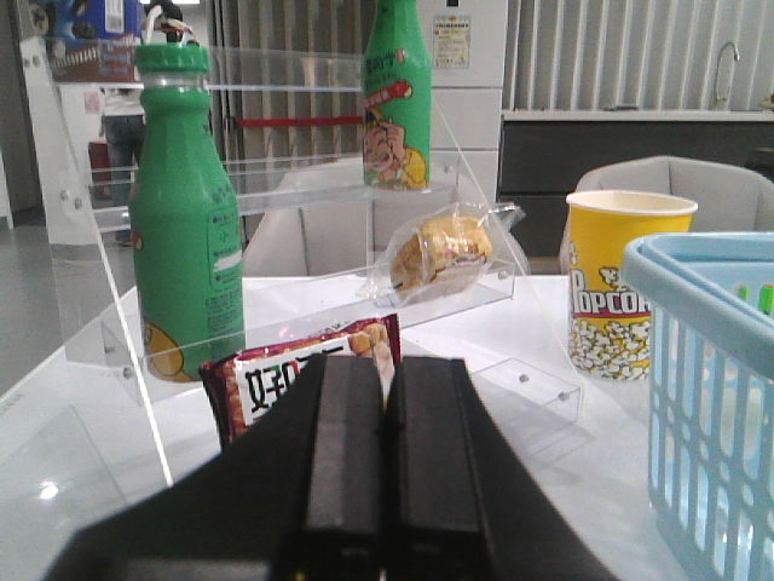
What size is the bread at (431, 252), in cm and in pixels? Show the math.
True size ≈ 8.4 cm
Endpoints: (395, 257), (491, 244)
Size in pixels = √((491 - 395)² + (257 - 244)²) = 97 px
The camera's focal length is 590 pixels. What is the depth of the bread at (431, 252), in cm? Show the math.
Depth = focal length · true size / size in pixels = 590 · 8.4 / 97 = 51.1 cm
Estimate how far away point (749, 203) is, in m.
1.049
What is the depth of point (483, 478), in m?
0.079
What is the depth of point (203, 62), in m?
0.345
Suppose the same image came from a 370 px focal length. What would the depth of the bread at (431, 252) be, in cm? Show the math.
Depth = focal length · true size / size in pixels = 370 · 8.4 / 97 = 32.0 cm
